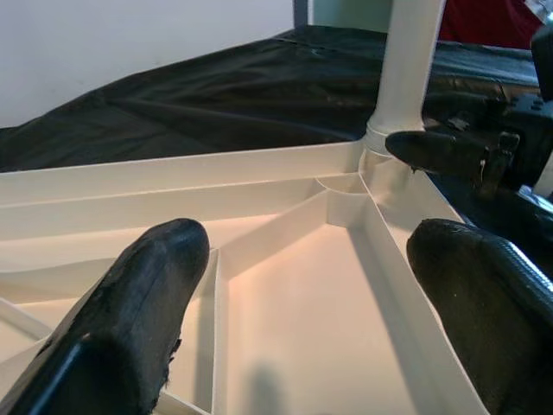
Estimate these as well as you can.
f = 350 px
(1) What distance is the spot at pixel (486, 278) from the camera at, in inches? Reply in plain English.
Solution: From where the picture was taken, the spot at pixel (486, 278) is about 2.8 inches away.
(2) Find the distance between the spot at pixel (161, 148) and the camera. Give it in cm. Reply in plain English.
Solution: The z-distance from the camera to the spot at pixel (161, 148) is 41.9 centimetres.
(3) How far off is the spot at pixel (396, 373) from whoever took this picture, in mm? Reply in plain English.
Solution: Seen from the camera, the spot at pixel (396, 373) lies at a depth of 185 millimetres.
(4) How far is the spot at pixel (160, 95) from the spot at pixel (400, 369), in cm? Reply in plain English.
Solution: The vector from the spot at pixel (160, 95) to the spot at pixel (400, 369) has a length of 48.7 centimetres.
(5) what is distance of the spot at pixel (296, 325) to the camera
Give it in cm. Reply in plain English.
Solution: The distance from the camera to the spot at pixel (296, 325) is 21.2 centimetres.
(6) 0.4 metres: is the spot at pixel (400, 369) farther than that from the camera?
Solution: No.
